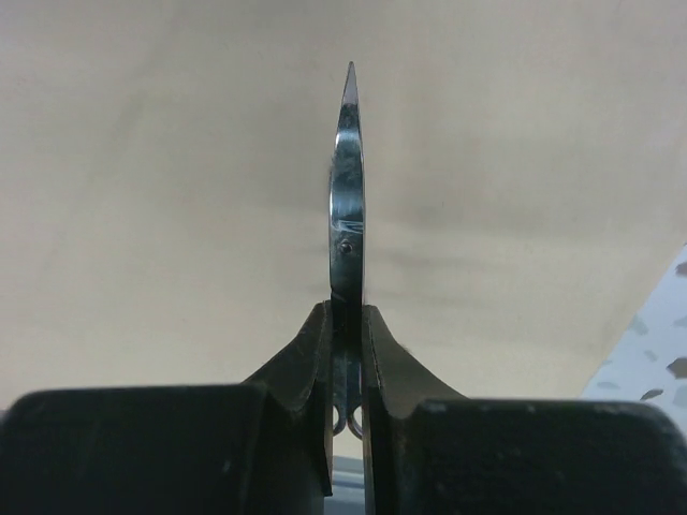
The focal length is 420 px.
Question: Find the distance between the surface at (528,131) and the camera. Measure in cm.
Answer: 15.8 centimetres

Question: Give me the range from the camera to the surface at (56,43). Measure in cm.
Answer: 14.9 centimetres

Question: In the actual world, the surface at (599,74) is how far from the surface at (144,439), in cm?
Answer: 17.1 centimetres

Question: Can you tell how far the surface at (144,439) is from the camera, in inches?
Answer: 1.2 inches

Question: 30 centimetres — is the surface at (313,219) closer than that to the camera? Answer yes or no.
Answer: yes

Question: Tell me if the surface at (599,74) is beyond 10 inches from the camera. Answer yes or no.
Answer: no

